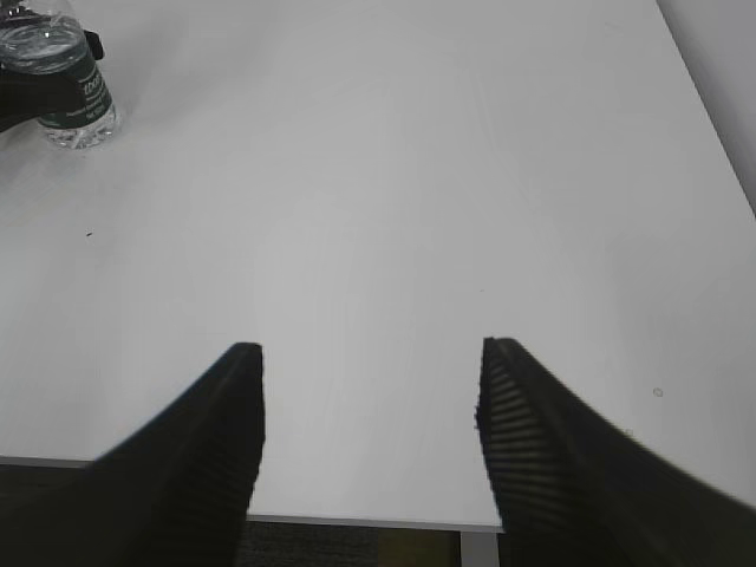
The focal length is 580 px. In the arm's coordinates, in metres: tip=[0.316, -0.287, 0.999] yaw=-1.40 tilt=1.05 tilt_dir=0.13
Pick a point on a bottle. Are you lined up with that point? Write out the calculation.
Bottle: at (89, 95)
Spot straight below the gripper: below the image
Error right in the image ≈ -0.206 m
Error up in the image ≈ 0.335 m
Image right, in the arm's axes = (cos(yaw), sin(yaw)) = (cos(-1.40), sin(-1.40)) = (0.170, -0.985)
Image up, in the arm's axes = (-sin(yaw), cos(yaw)) = (0.985, 0.170)
Move = error right × image right + error up × image up = -0.206 × (0.170, -0.985) + 0.335 × (0.985, 0.170) = (0.295, 0.260) m
Target = tip + move = (0.316, -0.287) + (0.295, 0.260) = (0.611, -0.027) m
Distance to move = √(0.295² + 0.260²) = 0.393 m
Lined up (within 0.02 m)? 0.393 ≥ 0.02, so no
